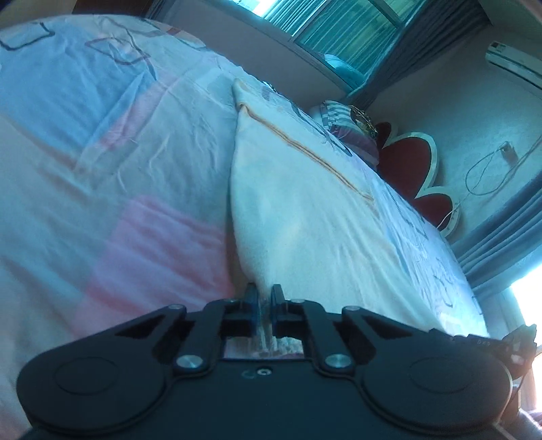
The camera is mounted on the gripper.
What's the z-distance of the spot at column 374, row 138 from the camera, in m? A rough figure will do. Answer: 1.75 m from the camera.
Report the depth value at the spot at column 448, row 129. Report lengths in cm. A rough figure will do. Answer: Close to 154 cm.
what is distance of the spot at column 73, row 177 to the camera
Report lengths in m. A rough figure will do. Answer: Estimated at 0.13 m.
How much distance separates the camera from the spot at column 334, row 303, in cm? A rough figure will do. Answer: Roughly 23 cm from the viewpoint.
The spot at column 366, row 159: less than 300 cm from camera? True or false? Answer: true
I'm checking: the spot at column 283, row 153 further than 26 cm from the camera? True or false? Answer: true
